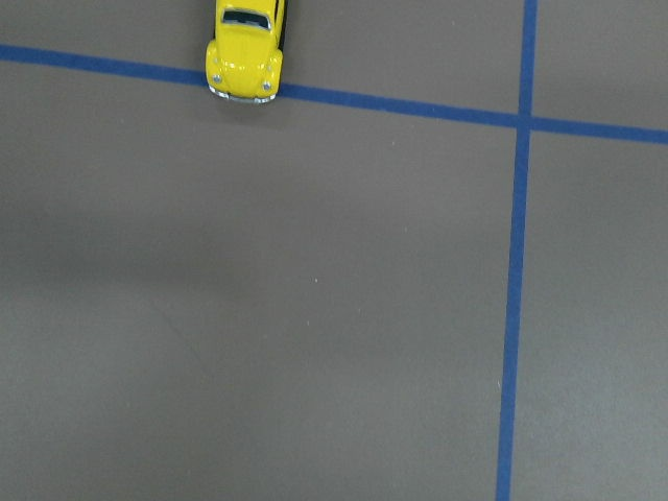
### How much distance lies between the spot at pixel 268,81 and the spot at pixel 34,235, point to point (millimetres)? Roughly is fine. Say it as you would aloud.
one hundred eighty millimetres

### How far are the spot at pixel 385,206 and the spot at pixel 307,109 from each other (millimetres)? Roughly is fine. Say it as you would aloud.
eighty-seven millimetres

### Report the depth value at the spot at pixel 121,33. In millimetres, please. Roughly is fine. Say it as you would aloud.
three hundred twenty-two millimetres

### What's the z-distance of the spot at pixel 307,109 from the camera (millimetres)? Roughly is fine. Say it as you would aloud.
three hundred thirty-five millimetres

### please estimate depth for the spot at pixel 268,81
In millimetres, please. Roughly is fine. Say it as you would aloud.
three hundred twelve millimetres

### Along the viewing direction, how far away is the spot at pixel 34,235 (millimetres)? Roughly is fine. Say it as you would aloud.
three hundred nine millimetres

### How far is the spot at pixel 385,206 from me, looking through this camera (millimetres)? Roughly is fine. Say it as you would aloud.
three hundred thirty-six millimetres

